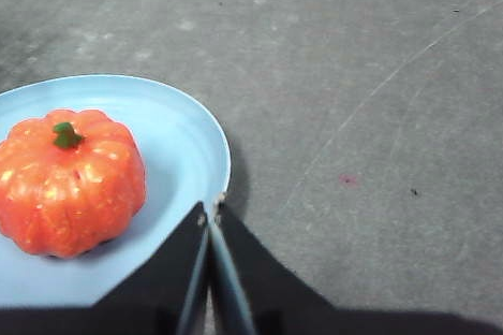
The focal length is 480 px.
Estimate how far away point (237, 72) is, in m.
0.392
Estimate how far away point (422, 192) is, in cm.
27.9
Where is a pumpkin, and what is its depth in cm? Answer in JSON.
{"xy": [68, 183], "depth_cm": 22.6}
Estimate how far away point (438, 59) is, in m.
0.385
